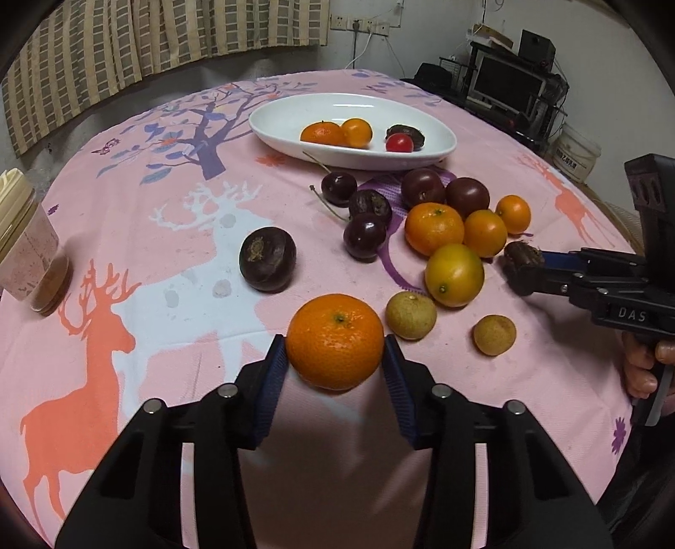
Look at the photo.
Say the depth of the point at (117,240). A rough figure will do.
17 centimeters
Tell me if the point at (178,168) is farther away than the point at (148,198). Yes or no?
yes
Does the camera see the point at (202,252) at a greater distance than the point at (329,347)? Yes or no?
yes
How far does the camera sit from the point at (388,224)? A rough figure will do.
19 centimeters
Find the distance between the point at (279,375) and the camera. A rough figure will do.
10 centimeters
Report the point-to-point distance between the point at (329,347) and the point at (117,240). A rough figure will do.
21 centimeters
